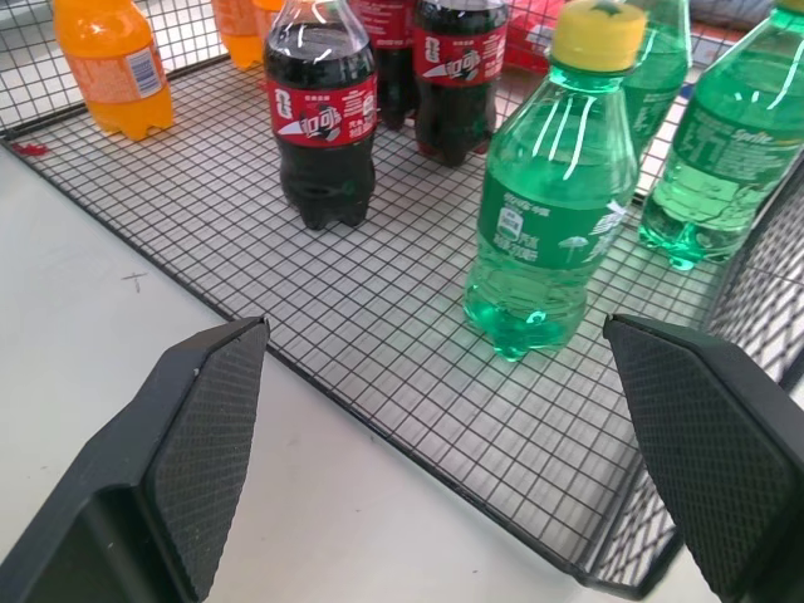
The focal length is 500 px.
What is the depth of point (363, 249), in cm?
32.3
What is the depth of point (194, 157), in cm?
38.7
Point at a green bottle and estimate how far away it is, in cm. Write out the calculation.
Position in the image: (553, 212)
Edge pixels: (489, 153), (628, 204)
Apparent span = √((628 - 489)² + (204 - 153)²) = 148 px
Real span ≈ 6.0 cm
Distance = focal length · real span / apparent span = 500 · 6.0 / 148 = 20.3 cm
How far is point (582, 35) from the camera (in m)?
0.166
